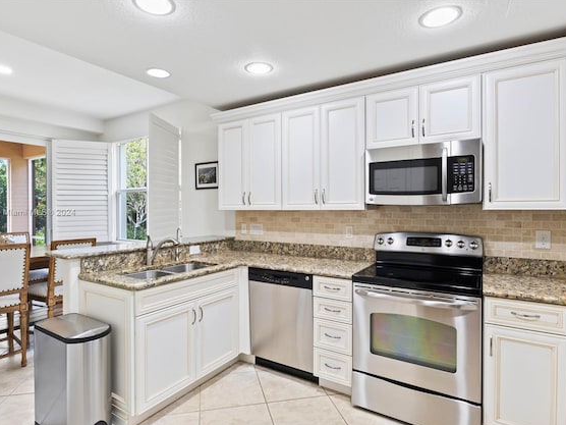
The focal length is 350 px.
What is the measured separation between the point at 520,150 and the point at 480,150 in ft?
0.69

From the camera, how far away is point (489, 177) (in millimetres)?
2251

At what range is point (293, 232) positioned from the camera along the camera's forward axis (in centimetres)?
337

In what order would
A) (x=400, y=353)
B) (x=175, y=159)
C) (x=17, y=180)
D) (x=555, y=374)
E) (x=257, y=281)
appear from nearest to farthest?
(x=555, y=374)
(x=400, y=353)
(x=257, y=281)
(x=175, y=159)
(x=17, y=180)

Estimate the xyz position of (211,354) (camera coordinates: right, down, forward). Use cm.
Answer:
(-55, 107, 262)

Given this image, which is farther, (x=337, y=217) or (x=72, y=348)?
(x=337, y=217)

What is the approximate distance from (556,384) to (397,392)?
32.4 inches

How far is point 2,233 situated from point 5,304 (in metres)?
1.73

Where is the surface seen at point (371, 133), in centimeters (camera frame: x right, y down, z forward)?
(66, -60, 266)

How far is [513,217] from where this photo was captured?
243 cm

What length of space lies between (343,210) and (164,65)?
179cm

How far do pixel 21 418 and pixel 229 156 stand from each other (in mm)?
2493

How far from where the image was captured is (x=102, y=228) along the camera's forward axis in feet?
16.2

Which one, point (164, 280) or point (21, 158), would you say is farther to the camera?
point (21, 158)

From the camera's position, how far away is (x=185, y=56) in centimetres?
235

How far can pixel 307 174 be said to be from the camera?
2.96 metres

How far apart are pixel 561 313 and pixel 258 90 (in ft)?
8.43

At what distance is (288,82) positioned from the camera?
2.87 meters

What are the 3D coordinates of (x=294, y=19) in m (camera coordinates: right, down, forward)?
(0.06, -1.07, 1.94)

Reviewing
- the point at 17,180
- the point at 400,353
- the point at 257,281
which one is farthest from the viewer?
the point at 17,180

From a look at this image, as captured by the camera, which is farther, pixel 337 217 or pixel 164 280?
pixel 337 217

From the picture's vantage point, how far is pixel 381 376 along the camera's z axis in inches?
90.3

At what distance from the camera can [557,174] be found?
209 centimetres
